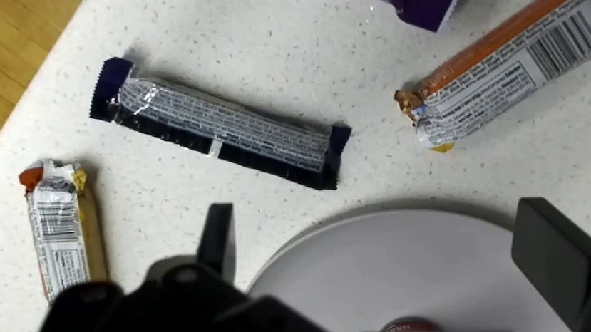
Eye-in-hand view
<question>Any idea how far the point at column 127, row 172 is from the grey plate located at column 386, row 268?
A. 0.640 m
B. 0.356 m
C. 0.198 m</question>
<answer>C</answer>
<question>What depth does the camera see the grey plate located at column 386, row 268 at?
A. 0.214 m
B. 0.383 m</question>
<answer>B</answer>
<question>how far away is the point at column 492, row 8 from the camera in this shot
A. 0.190 m
B. 0.481 m
C. 0.302 m</question>
<answer>C</answer>
